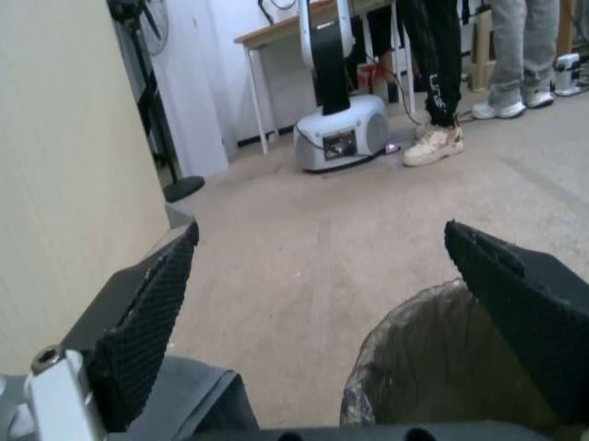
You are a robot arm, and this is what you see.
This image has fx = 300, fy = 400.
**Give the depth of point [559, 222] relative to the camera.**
About 32.7in

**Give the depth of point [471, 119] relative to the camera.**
About 70.9in

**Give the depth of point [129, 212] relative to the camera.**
About 52.0in

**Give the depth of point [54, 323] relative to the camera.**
About 37.8in

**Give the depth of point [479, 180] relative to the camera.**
About 45.4in

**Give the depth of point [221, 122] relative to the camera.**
About 98.2in

